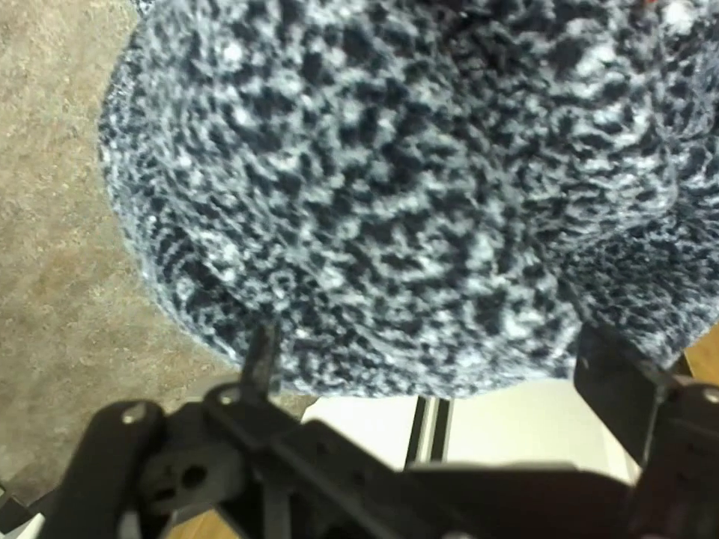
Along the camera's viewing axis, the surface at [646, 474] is 8.9 cm out.
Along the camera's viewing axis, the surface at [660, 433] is 10.0 cm out.
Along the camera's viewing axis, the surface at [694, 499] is 8.3 cm out.
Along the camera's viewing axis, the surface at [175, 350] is 177.1 cm out.
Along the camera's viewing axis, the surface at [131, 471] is 9.0 cm out.
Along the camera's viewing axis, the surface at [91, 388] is 197.2 cm out.
